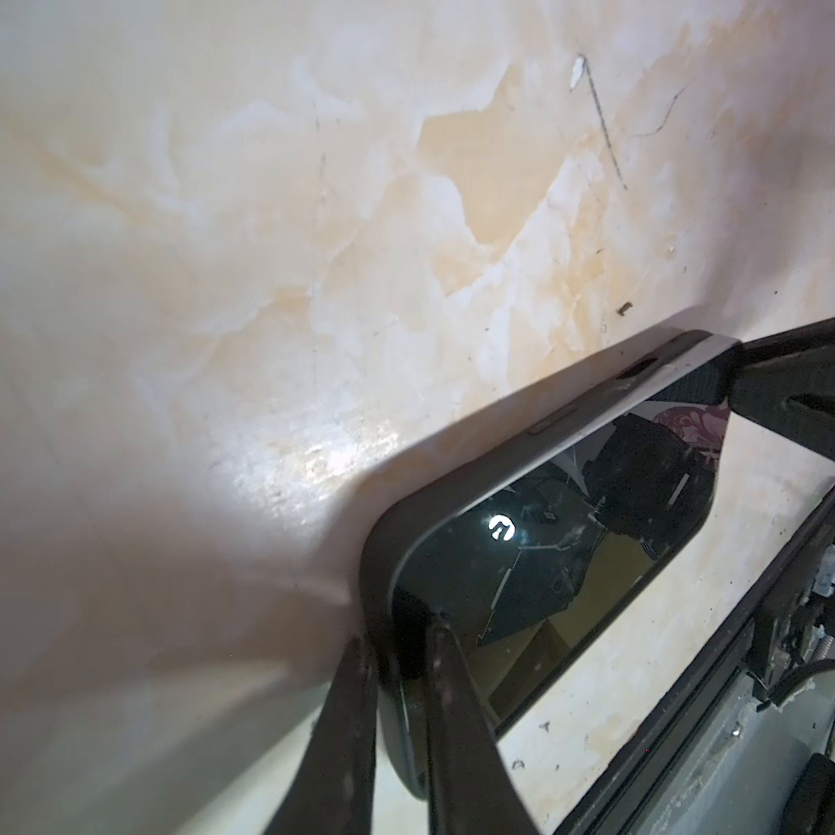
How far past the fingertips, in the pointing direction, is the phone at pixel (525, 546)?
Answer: 22 millimetres
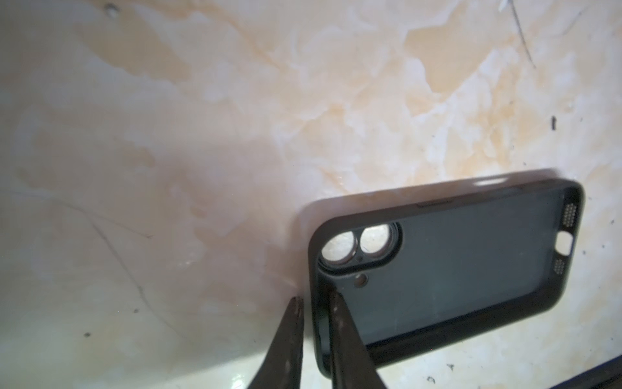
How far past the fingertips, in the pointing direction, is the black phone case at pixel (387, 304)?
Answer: 10 millimetres
